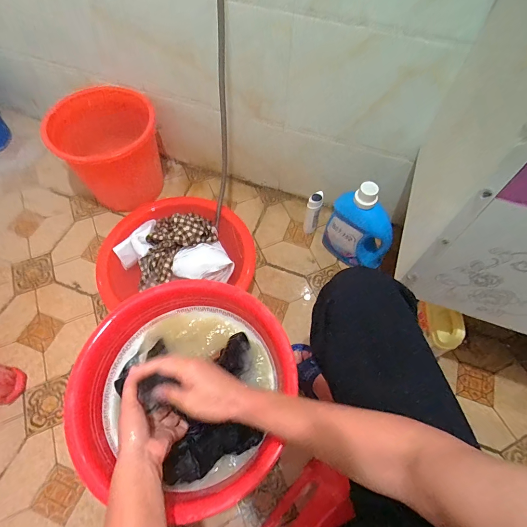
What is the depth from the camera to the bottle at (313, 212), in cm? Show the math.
Opposite edges: (318, 191), (307, 234)
Physical span parallel to the image plane ≈ 14.5 cm
Apparent span = √((318 - 307)² + (234 - 191)²) = 44 px
Focal length ≈ 330 px
Distance = focal length × physical span / apparent span = 330 × 14.5 / 44 = 108.8 cm
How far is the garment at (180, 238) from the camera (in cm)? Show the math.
Opposite edges: (139, 287), (213, 224)
Physical span parallel to the image plane ≈ 28.1 cm
Apparent span = √((213 - 139)² + (287 - 224)²) = 97 px
Distance = focal length × physical span / apparent span = 330 × 28.1 / 97 = 95.6 cm
